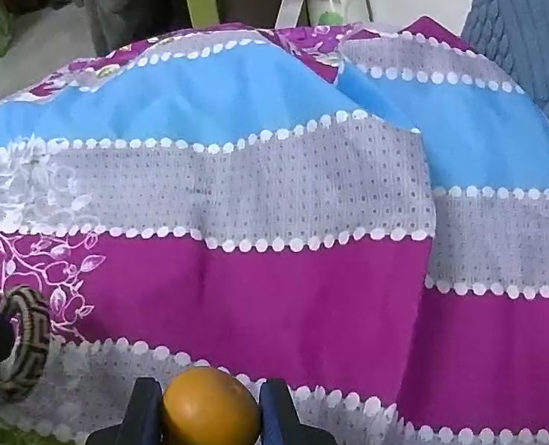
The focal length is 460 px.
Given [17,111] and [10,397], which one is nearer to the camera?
[10,397]

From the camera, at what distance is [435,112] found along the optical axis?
0.22m

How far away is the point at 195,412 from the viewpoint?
0.326 feet

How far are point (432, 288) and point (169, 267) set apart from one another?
11.9 cm

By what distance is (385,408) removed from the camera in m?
0.14

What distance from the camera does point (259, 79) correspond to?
232 mm

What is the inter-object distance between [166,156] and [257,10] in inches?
19.97

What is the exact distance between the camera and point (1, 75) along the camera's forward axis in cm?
112.9

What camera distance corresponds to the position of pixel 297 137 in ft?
0.69

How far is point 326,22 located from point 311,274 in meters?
0.57

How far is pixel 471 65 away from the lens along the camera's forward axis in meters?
0.24

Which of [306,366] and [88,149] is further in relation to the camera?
[88,149]

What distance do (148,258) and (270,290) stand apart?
0.06 metres

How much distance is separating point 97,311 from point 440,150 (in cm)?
18.2

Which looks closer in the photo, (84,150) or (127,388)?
(127,388)

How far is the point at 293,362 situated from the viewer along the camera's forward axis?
17.7 cm

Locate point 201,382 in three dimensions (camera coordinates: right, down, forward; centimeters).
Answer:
(-1.7, 3.9, 10.5)

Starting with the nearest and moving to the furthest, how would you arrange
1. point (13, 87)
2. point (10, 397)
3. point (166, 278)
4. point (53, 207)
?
point (10, 397)
point (166, 278)
point (53, 207)
point (13, 87)

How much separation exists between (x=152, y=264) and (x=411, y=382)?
0.13 metres

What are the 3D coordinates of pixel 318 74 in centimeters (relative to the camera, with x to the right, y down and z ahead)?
(2.6, -8.1, 24.1)

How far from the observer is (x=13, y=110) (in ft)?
0.91

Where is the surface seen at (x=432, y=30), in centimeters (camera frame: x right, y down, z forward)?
(10.0, -11.9, 25.4)

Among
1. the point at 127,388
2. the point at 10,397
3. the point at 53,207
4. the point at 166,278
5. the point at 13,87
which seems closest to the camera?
the point at 10,397
